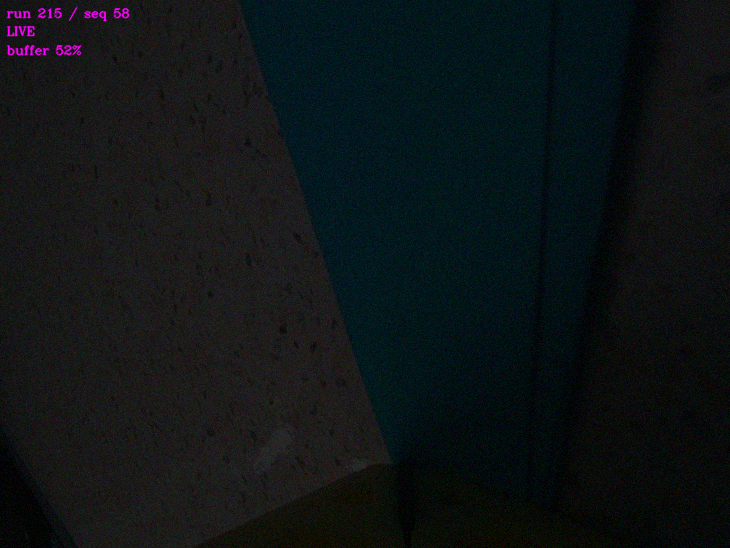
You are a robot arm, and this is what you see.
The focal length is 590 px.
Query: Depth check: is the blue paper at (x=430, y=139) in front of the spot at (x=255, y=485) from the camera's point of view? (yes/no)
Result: Yes.
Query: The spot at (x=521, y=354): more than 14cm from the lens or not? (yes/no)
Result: No.
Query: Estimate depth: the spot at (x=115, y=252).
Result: 16.5cm.
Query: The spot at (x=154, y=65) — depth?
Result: 12.8cm.
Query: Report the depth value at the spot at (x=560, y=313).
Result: 6.6cm.
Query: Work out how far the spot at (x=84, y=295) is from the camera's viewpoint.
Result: 19.2cm.
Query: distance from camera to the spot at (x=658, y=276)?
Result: 5.9cm.
